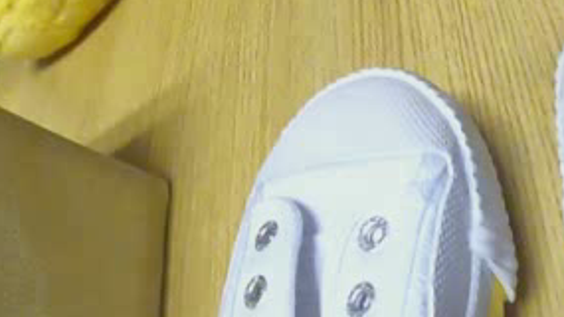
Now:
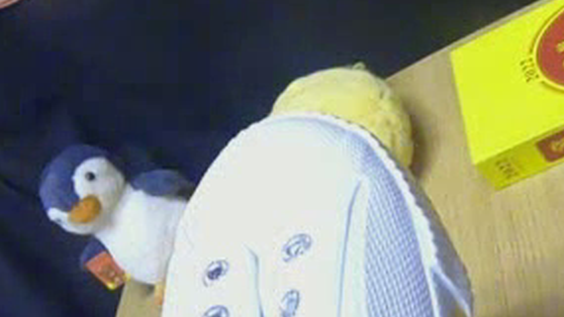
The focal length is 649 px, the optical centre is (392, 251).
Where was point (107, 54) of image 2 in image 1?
out of view
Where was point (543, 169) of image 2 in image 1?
out of view
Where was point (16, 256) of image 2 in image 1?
out of view
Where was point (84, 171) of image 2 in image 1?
out of view
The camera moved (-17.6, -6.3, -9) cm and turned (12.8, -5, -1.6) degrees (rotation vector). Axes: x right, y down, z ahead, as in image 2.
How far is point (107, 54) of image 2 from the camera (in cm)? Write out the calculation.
Same point in image 1: out of view, so can't triangulate
Estimated depth ≈ 78.5 cm
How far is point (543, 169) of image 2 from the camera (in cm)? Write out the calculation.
Same point in image 1: out of view, so can't triangulate
Estimated depth ≈ 49.1 cm
